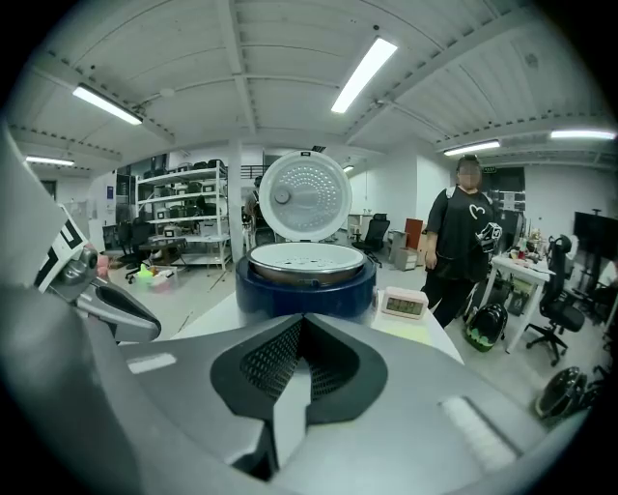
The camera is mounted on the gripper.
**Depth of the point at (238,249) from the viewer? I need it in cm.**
297.3

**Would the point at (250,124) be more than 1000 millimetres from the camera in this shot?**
yes

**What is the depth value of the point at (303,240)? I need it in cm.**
41.8

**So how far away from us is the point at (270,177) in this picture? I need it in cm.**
39.3

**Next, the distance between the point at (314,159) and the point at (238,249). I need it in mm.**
3013

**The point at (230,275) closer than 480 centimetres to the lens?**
yes

